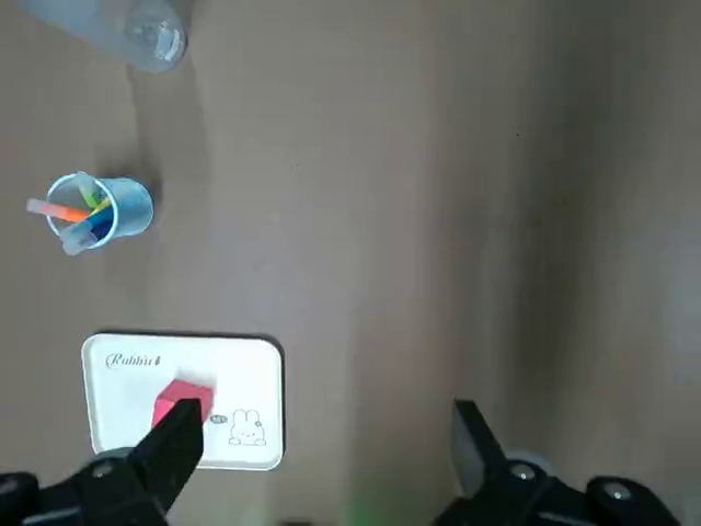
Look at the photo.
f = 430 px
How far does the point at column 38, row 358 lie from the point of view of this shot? Estimated at 65.6 cm.
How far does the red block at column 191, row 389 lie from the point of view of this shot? Estimated at 64.0 cm.
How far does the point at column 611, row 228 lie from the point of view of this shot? Estimated at 59.2 cm.
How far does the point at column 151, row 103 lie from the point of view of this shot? Estimated at 57.6 cm.
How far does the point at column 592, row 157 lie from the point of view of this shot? Estimated at 57.4 cm.
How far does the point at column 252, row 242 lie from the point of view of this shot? Estimated at 61.1 cm.
